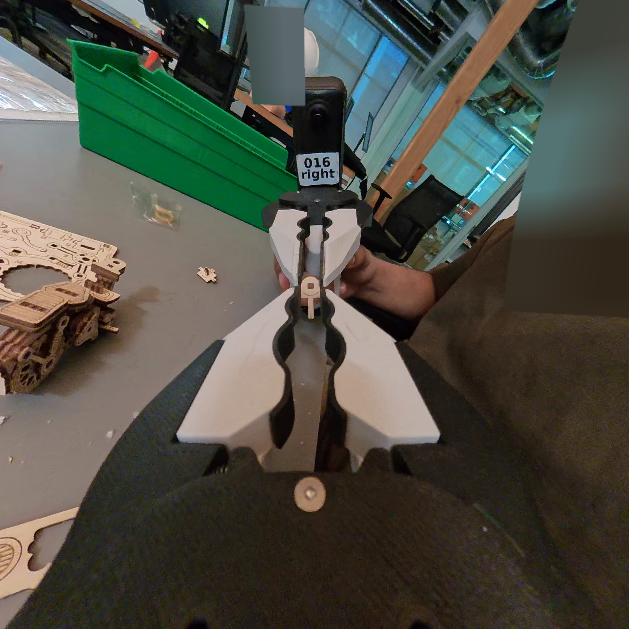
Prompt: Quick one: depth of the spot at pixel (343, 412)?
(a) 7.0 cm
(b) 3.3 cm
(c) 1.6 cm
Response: a

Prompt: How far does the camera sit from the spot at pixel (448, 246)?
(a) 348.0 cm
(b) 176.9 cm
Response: a

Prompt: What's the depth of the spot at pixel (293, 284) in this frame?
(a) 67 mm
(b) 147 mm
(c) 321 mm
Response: b

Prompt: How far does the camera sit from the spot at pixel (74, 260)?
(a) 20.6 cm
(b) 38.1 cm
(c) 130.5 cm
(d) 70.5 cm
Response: a

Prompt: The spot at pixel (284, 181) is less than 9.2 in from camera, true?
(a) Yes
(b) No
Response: b

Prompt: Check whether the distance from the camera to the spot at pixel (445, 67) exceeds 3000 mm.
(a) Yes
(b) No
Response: a

